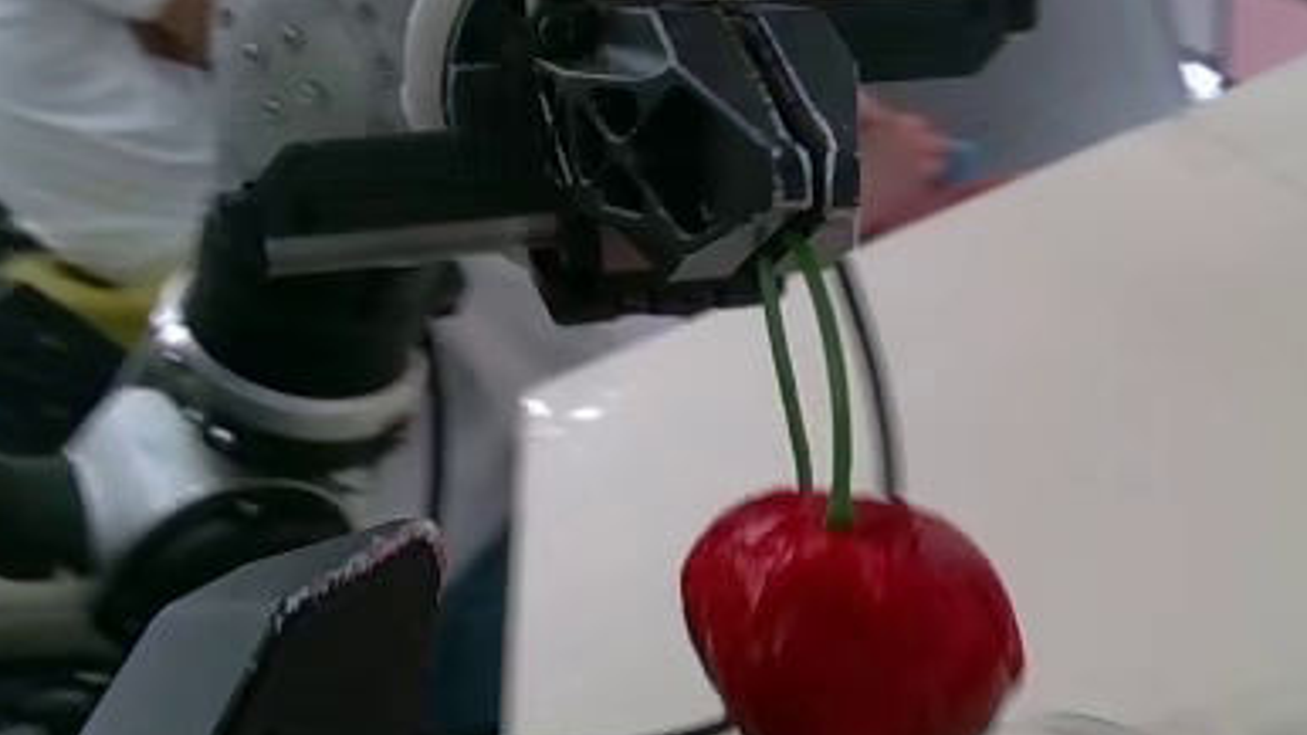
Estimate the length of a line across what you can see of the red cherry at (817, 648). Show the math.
Physical size ≈ 2.6 cm
Edges: (723, 696), (990, 563)
Size in pixels = sqrt((990 - 723)^2 + (696 - 563)^2) = 298 px
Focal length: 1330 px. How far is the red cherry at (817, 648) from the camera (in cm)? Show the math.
Depth = focal length * physical size / size in pixels = 1330 * 2.6 / 298 = 11.6 cm
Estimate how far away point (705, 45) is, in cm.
16.3
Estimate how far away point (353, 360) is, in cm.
32.0
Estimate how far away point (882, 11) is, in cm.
20.2
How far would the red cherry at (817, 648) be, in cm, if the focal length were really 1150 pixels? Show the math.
Depth = focal length * physical size / size in pixels = 1150 * 2.6 / 298 = 10.0 cm
